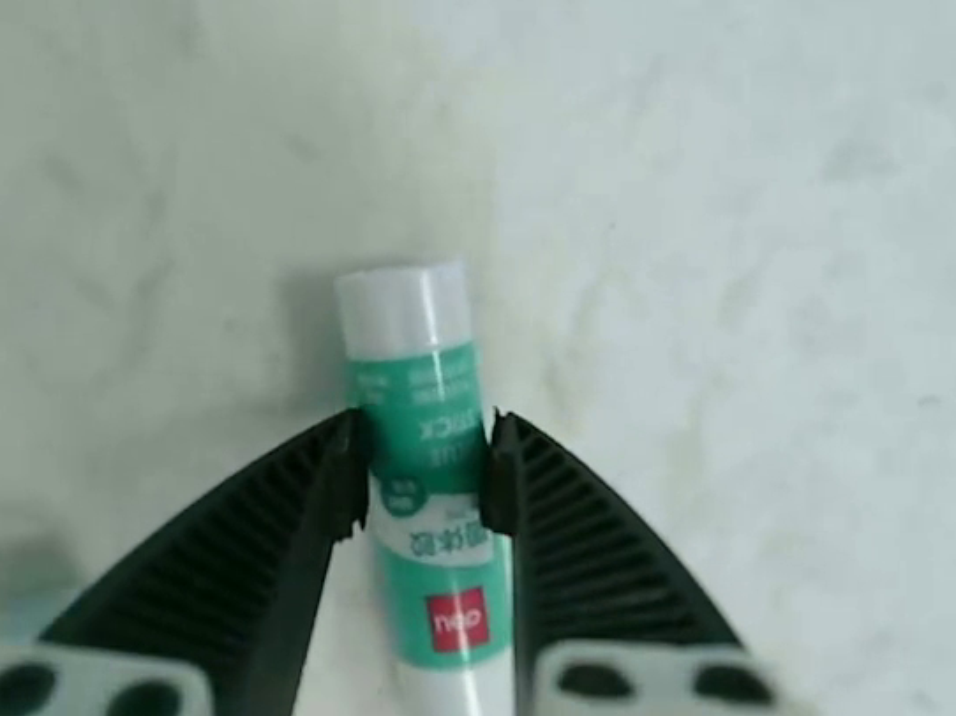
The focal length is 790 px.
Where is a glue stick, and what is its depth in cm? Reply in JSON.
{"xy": [406, 318], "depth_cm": 12.7}
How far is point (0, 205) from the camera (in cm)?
14.2
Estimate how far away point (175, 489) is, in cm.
15.5
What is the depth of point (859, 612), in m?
0.18
